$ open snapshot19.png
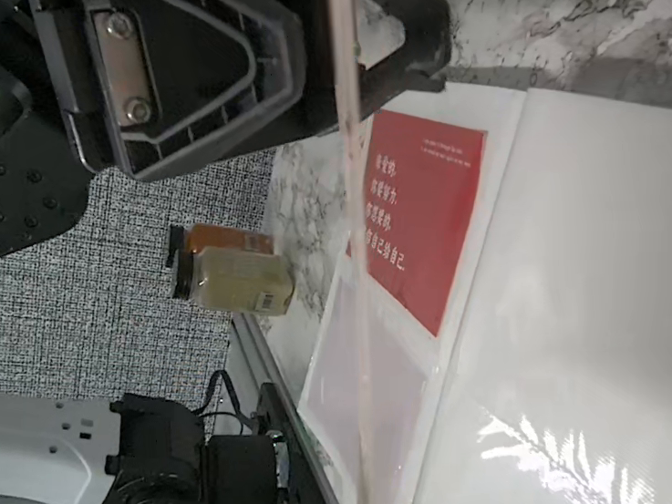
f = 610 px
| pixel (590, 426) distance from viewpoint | 20.5 cm |
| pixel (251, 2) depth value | 15.4 cm |
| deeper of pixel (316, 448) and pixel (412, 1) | pixel (316, 448) |
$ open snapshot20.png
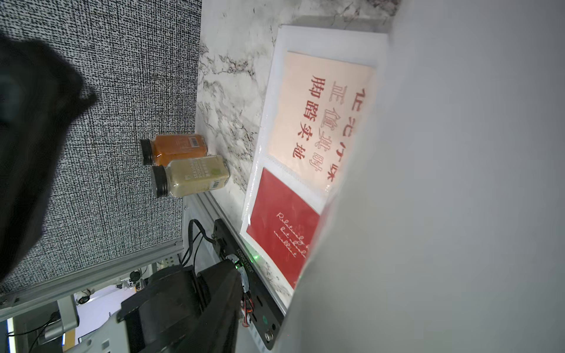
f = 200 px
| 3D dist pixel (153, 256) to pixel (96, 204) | 22.1 cm |
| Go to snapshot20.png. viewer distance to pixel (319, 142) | 17.1 cm |
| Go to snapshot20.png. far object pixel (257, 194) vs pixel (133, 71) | pixel (133, 71) |
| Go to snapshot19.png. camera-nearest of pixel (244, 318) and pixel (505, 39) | pixel (505, 39) |
